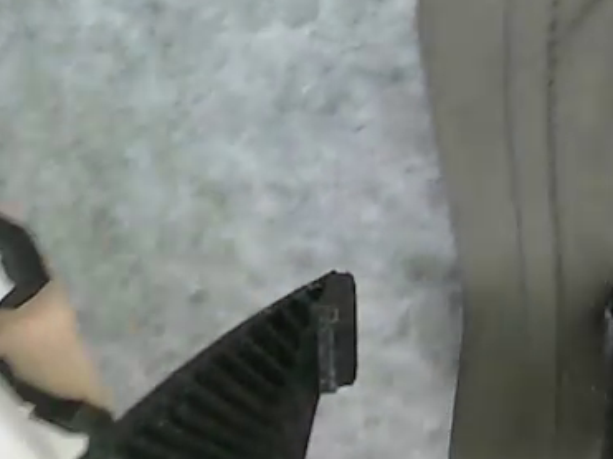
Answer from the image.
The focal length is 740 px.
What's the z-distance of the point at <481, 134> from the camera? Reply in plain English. Roughly 11.3 centimeters.
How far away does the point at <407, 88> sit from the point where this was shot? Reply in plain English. The point at <407, 88> sits about 11.3 centimeters away.
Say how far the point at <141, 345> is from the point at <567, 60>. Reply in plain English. ~11.0 centimeters
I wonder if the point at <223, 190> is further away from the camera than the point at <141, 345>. no
